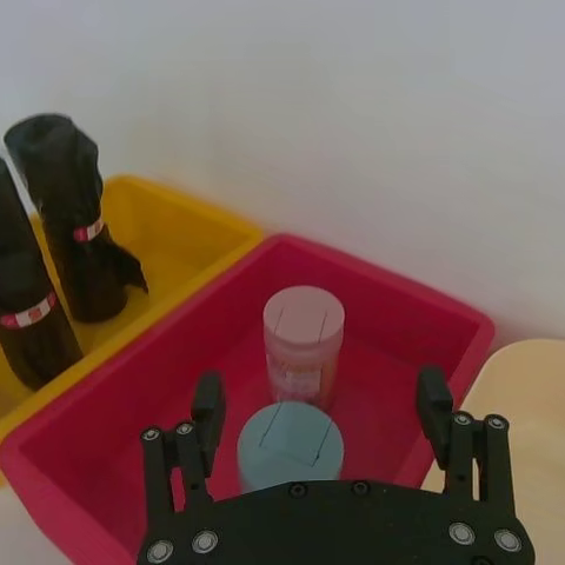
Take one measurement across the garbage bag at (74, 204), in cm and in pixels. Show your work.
Physical size ≈ 15.7 cm
Edges: (40, 116), (116, 313)
Apparent size = √((116 − 40)² + (313 − 116)²) = 211 px
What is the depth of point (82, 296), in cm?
35.6
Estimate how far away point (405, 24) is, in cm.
24.9
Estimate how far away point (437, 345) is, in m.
0.327
